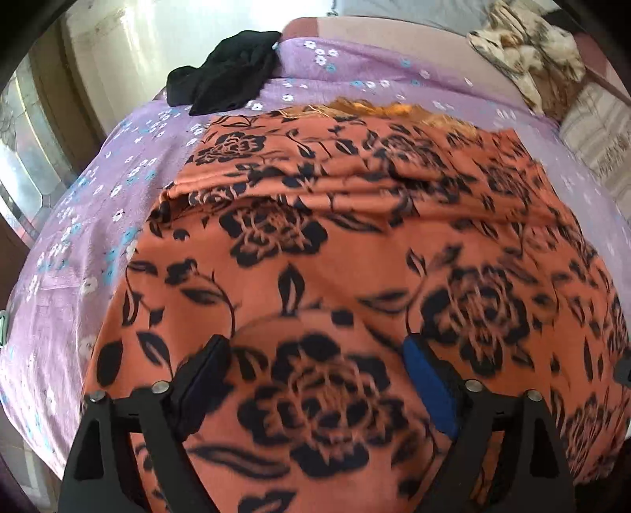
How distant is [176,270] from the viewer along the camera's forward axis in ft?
0.488

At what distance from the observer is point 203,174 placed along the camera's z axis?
6.82 inches

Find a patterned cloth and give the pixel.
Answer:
(528, 51)

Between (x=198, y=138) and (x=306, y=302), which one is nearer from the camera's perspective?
(x=306, y=302)

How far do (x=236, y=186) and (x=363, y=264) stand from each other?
10.9 centimetres

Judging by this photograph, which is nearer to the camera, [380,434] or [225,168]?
[380,434]

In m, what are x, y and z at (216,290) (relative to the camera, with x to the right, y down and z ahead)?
(-0.061, 0.012, 0.141)

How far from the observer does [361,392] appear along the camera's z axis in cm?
10.6

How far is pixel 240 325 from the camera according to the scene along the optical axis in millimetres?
129

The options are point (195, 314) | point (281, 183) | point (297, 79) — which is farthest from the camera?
point (297, 79)

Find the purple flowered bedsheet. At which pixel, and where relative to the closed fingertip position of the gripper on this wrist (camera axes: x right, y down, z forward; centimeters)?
[118,190], offset (-28.9, -15.4, 12.3)

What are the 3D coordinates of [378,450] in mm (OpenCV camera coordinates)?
(30, 85, 88)

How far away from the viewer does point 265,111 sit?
32.9 cm

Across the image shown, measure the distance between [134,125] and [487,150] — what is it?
0.738m

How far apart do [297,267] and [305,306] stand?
2.6cm

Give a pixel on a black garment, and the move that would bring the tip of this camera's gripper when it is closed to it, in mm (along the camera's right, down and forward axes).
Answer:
(224, 79), offset (-180, -417, 214)

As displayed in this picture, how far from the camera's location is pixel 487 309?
0.123m

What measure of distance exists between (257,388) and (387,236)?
0.124m

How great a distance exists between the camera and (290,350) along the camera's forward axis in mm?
121

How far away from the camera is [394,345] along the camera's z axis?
11.9 centimetres
